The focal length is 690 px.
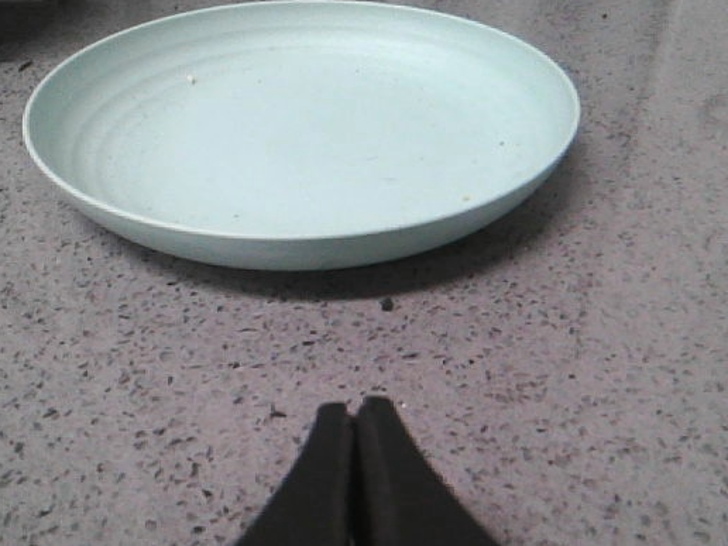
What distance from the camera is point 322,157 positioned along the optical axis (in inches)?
10.53

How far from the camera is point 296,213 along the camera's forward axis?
238 mm

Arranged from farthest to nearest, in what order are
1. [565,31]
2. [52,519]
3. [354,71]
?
[565,31], [354,71], [52,519]

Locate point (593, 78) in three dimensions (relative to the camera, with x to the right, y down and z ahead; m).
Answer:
(0.111, -0.094, 0.335)

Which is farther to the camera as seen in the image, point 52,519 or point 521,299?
point 521,299

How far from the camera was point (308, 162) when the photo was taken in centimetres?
26.5

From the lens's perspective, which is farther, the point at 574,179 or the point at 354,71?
the point at 354,71

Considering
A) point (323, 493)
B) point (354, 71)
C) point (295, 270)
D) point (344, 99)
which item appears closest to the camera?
point (323, 493)

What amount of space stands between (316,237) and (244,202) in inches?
2.69

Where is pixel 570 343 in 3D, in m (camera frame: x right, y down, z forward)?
(0.057, 0.019, 0.192)

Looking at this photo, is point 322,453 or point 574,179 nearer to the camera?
point 322,453

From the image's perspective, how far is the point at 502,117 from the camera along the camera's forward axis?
287 millimetres

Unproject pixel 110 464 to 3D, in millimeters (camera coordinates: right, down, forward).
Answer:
(-58, 44, 160)

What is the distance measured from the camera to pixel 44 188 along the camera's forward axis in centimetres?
25.5

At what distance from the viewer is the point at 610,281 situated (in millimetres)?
213

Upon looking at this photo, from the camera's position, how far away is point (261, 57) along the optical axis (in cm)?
33.5

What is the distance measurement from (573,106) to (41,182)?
0.643ft

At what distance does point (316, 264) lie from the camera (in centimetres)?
19.5

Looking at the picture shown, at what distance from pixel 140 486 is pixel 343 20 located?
0.26 m

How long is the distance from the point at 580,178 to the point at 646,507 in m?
0.14

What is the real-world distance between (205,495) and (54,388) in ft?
0.18

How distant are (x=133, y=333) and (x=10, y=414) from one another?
0.119ft

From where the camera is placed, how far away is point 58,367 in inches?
7.24
